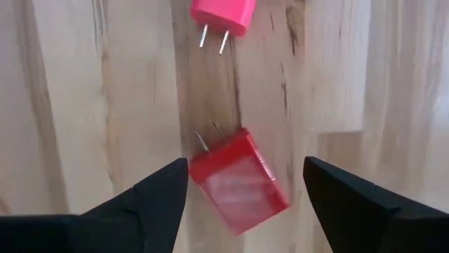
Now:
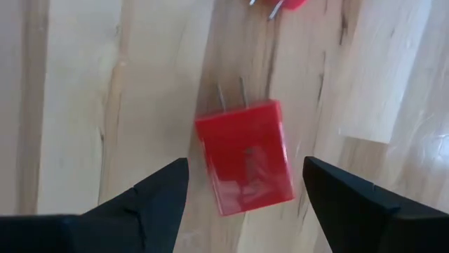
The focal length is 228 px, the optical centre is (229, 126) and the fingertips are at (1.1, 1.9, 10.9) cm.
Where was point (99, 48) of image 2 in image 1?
[92, 105]
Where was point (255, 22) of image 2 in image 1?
[214, 54]
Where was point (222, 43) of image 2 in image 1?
[189, 80]
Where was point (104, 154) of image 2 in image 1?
[116, 190]
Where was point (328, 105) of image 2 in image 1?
[296, 109]
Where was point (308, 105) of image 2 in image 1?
[277, 113]
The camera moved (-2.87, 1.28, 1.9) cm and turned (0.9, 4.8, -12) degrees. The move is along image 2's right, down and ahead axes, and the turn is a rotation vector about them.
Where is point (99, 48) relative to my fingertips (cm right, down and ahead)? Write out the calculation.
Same point in image 1: (92, 105)
Lens distortion: small
Without the rotation = (92, 105) rotated by (-0.9, -4.8, 12) degrees = (73, 76)
Shift in y = 76 - 48 = 28 px
Pixels from centre = 76 - 126 = -50 px
Depth = (focal length * move down - pixels from centre * move ahead) / shift = (228 * 1.28 - (-50) * 1.9) / 28 = (291.84 - (-95)) / 28 = 386.84 / 28 = 13.8 cm
Right of the camera = (x - centre x) * depth / focal length = (99 - 229) * 13.8 / 228 = -7.9 cm
Down from the camera = (y - centre y) * depth / focal length = (48 - 126) * 13.8 / 228 = -4.7 cm
Offset = (right, down, depth) - fingertips = (-7.9, -4.7, 13.8) - (1.1, 1.9, 10.9) = (-9.0, -6.6, 2.9) cm
Between the fingers? no
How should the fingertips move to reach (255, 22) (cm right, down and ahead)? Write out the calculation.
Same point in image 1: (214, 54)
Lens distortion: small
Without the rotation = (214, 54) rotated by (-0.9, -4.8, 12) degrees = (210, 54)
Shift in x = 210 - 255 = -45 px
Pixels from centre = 210 - 229 = -19 px
Depth = (focal length * move right - pixels from centre * move ahead) / shift = (228 * (-2.87) - (-19) * 1.9) / (-45) = (-654.36 - (-36.1)) / (-45) = -618.26 / (-45) = 13.7 cm
Right of the camera = (x - centre x) * depth / focal length = (255 - 229) * 13.7 / 228 = 1.6 cm
Down from the camera = (y - centre y) * depth / focal length = (22 - 126) * 13.7 / 228 = -6.2 cm
Offset = (right, down, depth) - fingertips = (1.6, -6.2, 13.7) - (1.1, 1.9, 10.9) = (0.5, -8.1, 2.8) cm
Between the fingers? no
